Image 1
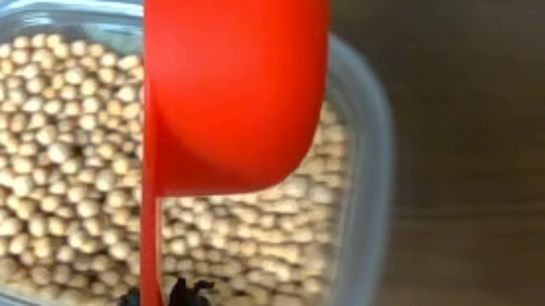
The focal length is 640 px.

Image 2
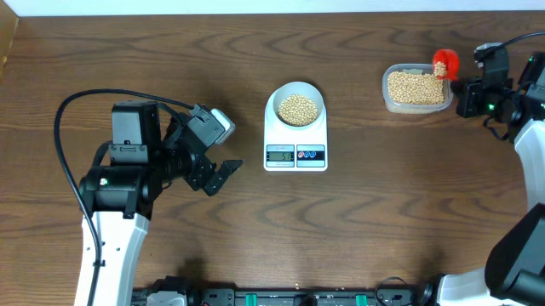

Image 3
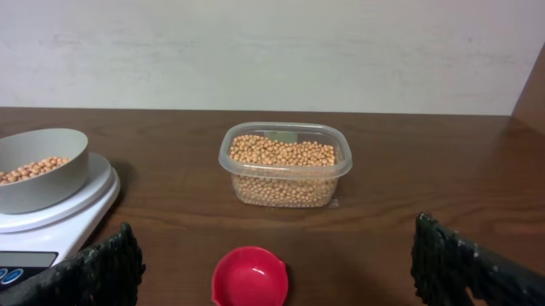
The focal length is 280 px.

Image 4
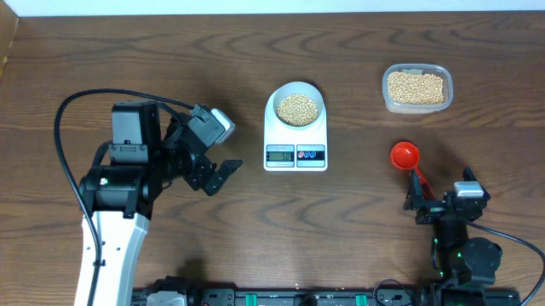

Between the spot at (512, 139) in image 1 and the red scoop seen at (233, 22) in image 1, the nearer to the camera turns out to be the red scoop seen at (233, 22) in image 1.
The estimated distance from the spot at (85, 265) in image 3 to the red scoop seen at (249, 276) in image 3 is twenty centimetres.
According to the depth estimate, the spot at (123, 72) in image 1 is twenty-three centimetres from the camera.
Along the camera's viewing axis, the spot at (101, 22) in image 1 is twenty-three centimetres out.
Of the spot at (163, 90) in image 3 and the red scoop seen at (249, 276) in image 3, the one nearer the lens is the red scoop seen at (249, 276) in image 3.
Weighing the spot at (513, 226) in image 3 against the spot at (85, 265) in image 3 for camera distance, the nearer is the spot at (85, 265) in image 3.
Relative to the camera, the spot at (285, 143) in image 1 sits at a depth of eleven centimetres.
